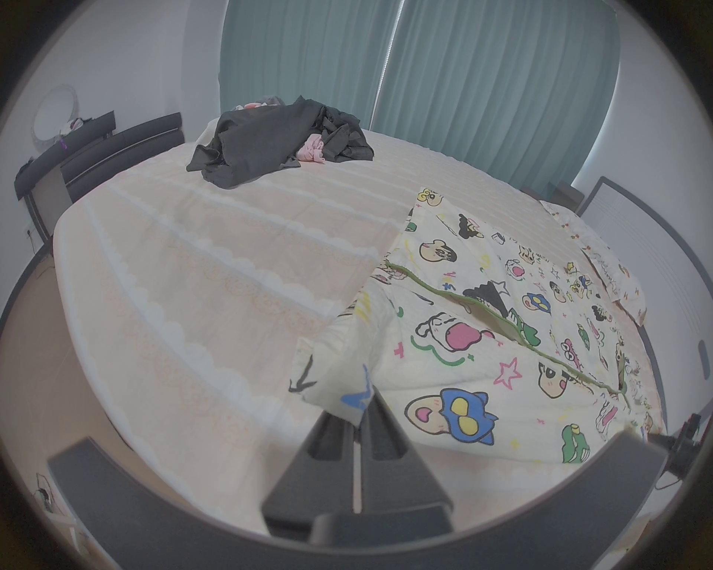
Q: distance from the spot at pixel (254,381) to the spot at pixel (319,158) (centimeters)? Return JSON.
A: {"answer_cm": 41.6}
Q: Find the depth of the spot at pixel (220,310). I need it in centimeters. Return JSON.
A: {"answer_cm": 12.1}
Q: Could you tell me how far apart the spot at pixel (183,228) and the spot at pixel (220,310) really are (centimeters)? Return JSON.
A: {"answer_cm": 13.8}
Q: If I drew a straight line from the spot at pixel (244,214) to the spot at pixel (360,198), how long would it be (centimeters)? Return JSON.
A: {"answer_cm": 16.6}
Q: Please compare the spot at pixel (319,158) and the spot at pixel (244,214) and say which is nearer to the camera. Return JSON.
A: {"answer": "spot at pixel (244,214)"}
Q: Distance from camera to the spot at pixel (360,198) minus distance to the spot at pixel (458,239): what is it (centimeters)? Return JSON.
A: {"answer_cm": 5.0}
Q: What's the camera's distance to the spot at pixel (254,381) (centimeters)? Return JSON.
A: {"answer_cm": 9.7}
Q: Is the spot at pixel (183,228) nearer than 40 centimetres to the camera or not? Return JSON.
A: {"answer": true}
